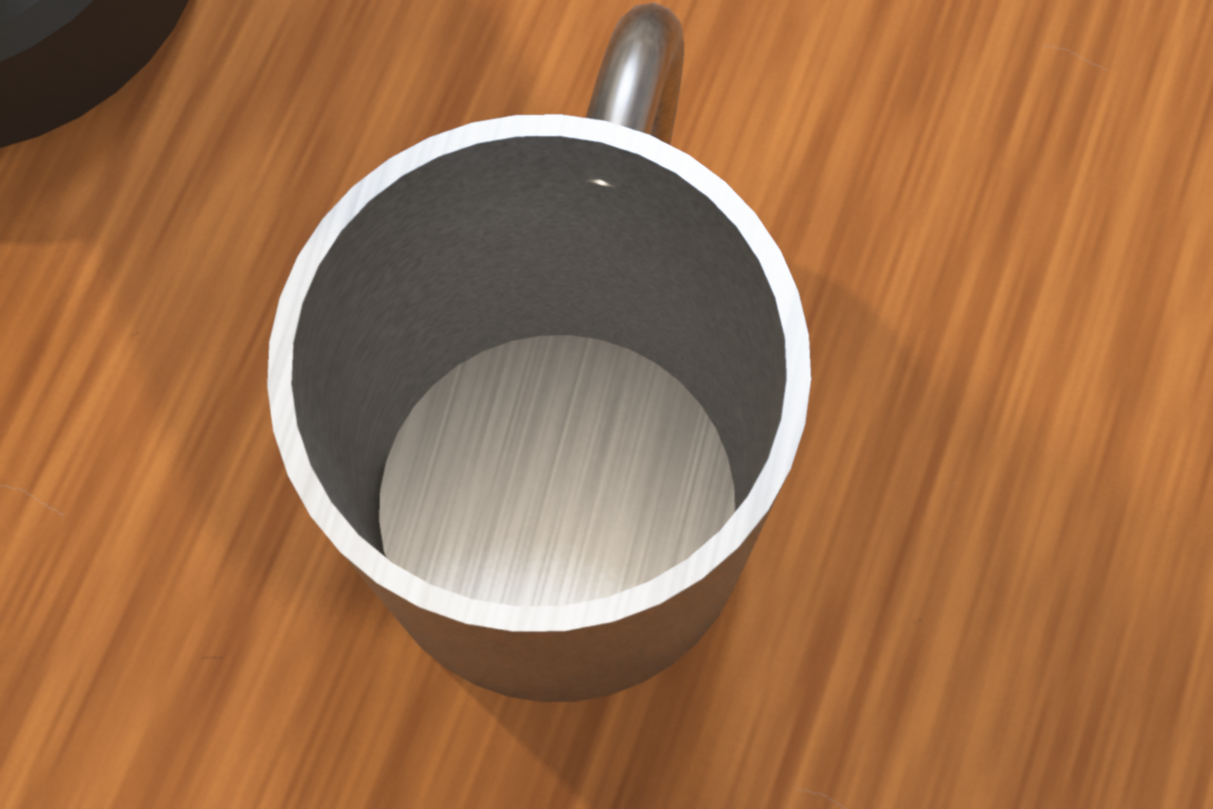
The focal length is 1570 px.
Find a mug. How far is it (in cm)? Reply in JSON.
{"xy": [546, 385], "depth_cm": 28.8}
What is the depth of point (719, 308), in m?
0.24
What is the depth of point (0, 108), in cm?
28.9
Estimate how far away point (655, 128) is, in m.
0.27
